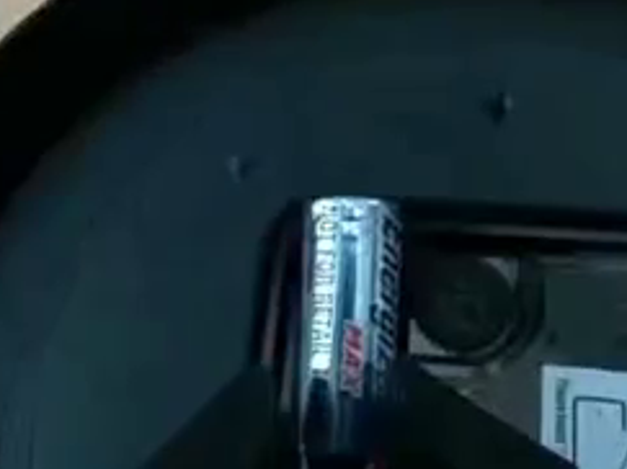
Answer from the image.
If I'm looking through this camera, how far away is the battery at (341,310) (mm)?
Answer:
98 millimetres
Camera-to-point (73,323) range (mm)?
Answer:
110 millimetres
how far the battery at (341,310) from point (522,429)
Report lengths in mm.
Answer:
24 millimetres
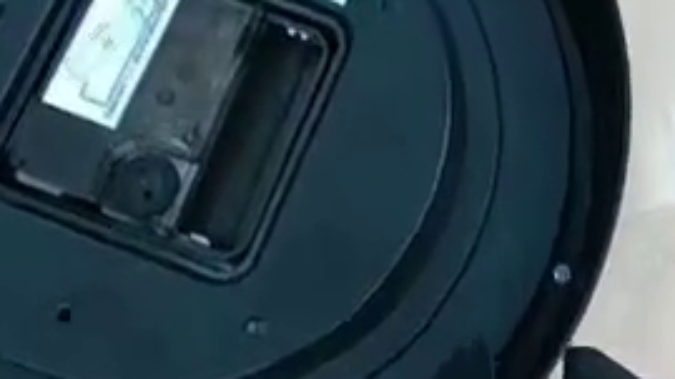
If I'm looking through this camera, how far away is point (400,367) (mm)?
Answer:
183 millimetres
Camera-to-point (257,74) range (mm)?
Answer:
189 millimetres
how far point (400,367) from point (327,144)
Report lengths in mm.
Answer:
53 millimetres
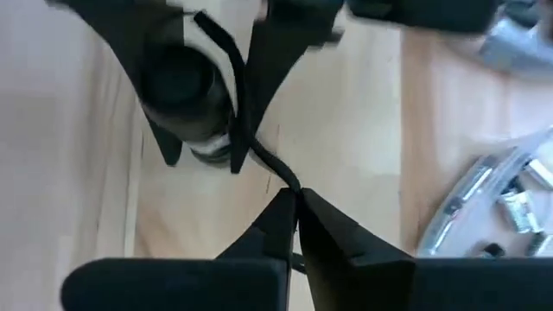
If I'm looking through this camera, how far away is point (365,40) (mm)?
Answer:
216 millimetres
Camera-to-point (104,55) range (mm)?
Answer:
193 millimetres
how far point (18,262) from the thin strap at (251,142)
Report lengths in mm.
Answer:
171 millimetres
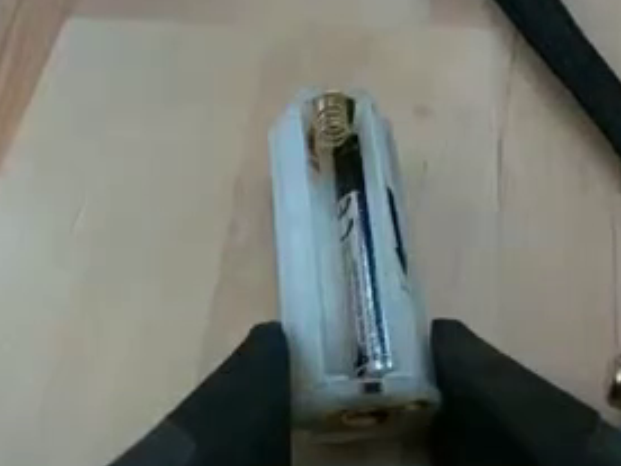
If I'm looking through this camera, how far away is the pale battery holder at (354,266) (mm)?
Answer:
104 millimetres
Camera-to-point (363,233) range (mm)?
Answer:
106 millimetres
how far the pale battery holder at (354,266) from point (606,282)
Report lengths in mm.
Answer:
45 millimetres
